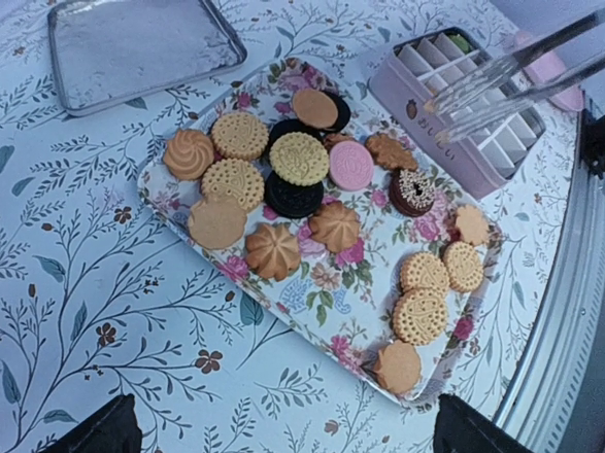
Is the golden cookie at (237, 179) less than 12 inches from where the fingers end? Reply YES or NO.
YES

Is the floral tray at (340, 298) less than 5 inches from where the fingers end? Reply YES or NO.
NO

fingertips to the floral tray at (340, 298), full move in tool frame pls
right by 1.6 inches, then down by 2.6 inches, then forward by 6.3 inches

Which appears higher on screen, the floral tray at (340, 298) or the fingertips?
the floral tray at (340, 298)

